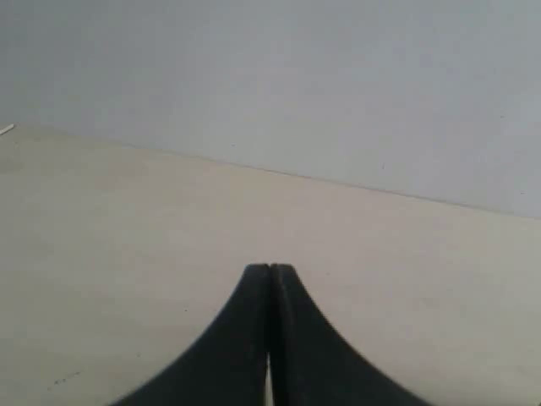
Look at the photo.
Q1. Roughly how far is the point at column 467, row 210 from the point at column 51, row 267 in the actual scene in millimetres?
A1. The 3D distance between the point at column 467, row 210 and the point at column 51, row 267 comes to 636 mm.

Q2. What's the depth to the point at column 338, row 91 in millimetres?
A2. The distance between the camera and the point at column 338, row 91 comes out to 639 mm.

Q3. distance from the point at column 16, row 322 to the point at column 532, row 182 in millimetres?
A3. Taking depth into account, the point at column 16, row 322 and the point at column 532, row 182 are 753 mm apart.

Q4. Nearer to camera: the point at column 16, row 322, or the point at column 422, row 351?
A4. In this photo, of the point at column 16, row 322 and the point at column 422, row 351, the one closer to the camera is the point at column 16, row 322.

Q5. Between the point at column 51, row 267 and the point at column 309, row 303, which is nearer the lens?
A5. Looking at the point at column 309, row 303 and the point at column 51, row 267, the camera sits closer to the point at column 309, row 303.

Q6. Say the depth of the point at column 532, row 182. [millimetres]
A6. The point at column 532, row 182 appears at a camera distance of 706 mm.

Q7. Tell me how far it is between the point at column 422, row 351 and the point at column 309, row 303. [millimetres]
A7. Taking depth into account, the point at column 422, row 351 and the point at column 309, row 303 are 363 mm apart.

